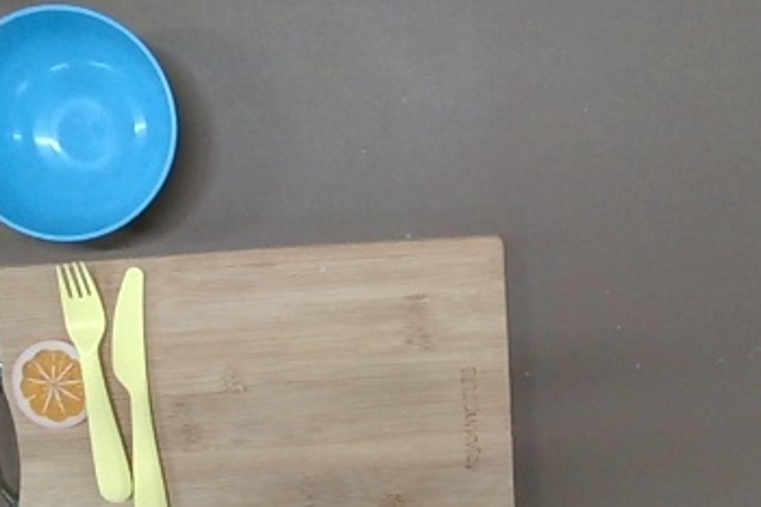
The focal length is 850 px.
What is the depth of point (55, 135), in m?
0.53
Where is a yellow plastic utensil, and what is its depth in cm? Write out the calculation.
Location: (81, 303)
Edge pixels: (74, 264), (121, 499)
Span in the image = sqrt((121 - 74)^2 + (499 - 264)^2) = 240 px
Physical span: about 15.6 cm
Depth = focal length * physical span / span in the image = 850 * 15.6 / 240 = 55.2 cm
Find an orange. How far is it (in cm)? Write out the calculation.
Location: (48, 377)
Edge pixels: (47, 340), (47, 427)
Span in the image = 427 - 340 = 87 px
Physical span: about 5.7 cm
Depth = focal length * physical span / span in the image = 850 * 5.7 / 87 = 55.7 cm
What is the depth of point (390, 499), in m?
0.56
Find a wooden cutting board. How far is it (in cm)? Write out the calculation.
Location: (333, 379)
Edge pixels: (17, 439), (510, 413)
Span in the image = sqrt((510 - 17)^2 + (439 - 413)^2) = 494 px
Physical span: about 32.3 cm
Depth = focal length * physical span / span in the image = 850 * 32.3 / 494 = 55.6 cm
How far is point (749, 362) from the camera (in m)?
0.56
